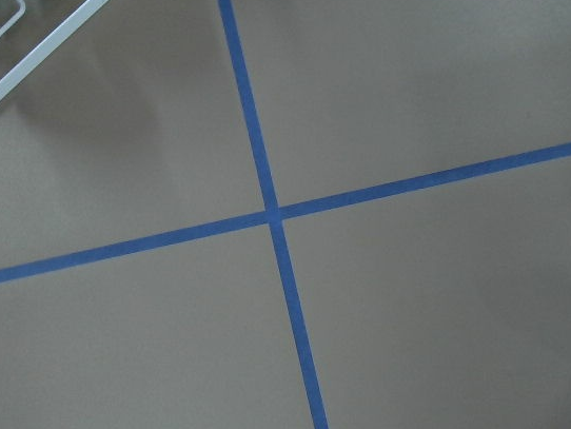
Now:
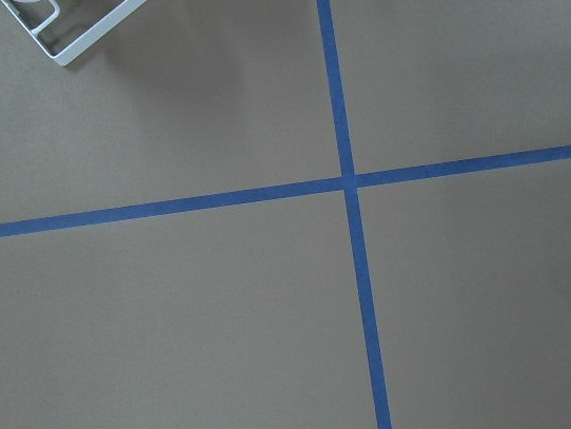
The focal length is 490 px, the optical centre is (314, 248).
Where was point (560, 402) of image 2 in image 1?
[501, 417]
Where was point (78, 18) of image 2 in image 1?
out of view
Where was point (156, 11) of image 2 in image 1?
[65, 58]
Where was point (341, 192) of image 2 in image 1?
[266, 225]
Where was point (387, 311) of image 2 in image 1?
[321, 342]
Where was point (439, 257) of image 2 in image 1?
[369, 283]
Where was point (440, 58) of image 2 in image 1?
[354, 84]
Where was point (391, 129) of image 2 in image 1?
[311, 158]
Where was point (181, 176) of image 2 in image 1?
[103, 223]
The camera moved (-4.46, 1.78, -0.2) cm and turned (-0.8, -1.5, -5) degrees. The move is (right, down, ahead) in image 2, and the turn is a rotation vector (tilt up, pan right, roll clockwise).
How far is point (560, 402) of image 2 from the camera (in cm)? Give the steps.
Same point in image 1: (501, 417)
Lens distortion: small
Corrected for the turn = (501, 417) rotated by (0.8, 1.5, 5) degrees = (500, 427)
Shift in x = 500 − 560 = -60 px
Pixels from centre = 500 − 314 = 186 px
Depth = (focal length × move right − pixels from centre × move ahead) ÷ shift = (490 × (-4.46) − 186 × (-0.2)) ÷ (-60) = (-2185.4 − (-37.2)) ÷ (-60) = -2148.2 ÷ (-60) = 35.8 cm
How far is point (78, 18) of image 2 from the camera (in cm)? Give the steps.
Same point in image 1: out of view, so can't triangulate
Estimated depth ≈ 37.7 cm
